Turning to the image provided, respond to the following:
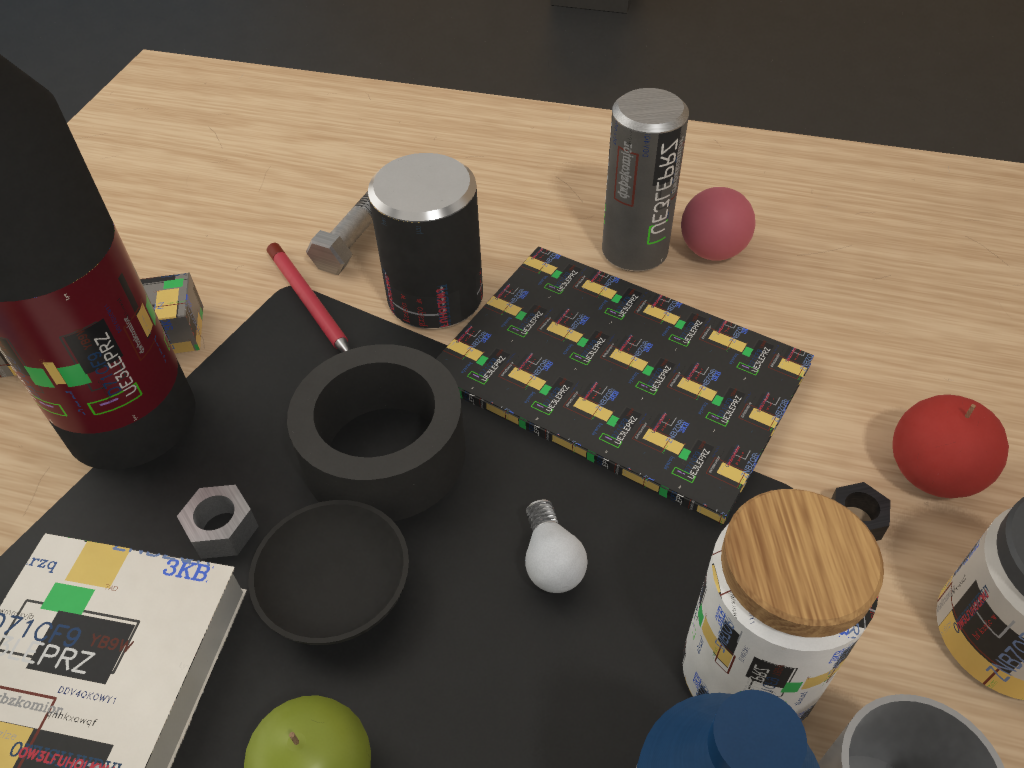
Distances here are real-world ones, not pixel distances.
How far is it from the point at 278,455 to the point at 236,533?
0.236 feet

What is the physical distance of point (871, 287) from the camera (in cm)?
67.8

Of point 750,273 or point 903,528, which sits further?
point 750,273

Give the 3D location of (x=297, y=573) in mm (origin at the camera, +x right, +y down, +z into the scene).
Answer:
(-128, 113, 523)

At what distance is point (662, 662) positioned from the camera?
1.601 ft

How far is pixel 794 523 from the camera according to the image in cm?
39.1

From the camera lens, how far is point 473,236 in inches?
24.16

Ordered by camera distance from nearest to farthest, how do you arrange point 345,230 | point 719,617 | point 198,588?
point 719,617 < point 198,588 < point 345,230

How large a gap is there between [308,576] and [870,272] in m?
0.480

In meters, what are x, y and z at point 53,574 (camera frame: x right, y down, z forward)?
(-0.261, 0.108, 0.499)

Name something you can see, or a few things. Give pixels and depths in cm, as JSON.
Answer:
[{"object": "bowl", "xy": [329, 572], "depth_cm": 52.4}, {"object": "ball", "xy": [718, 223], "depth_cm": 65.9}]

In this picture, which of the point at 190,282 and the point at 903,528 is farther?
the point at 190,282

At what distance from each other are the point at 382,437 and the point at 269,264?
0.680ft

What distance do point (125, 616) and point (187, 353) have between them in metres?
0.226

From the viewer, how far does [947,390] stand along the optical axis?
2.001 feet

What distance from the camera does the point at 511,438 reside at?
1.937 feet

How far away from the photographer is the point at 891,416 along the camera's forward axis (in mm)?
596

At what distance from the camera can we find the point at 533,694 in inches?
18.81
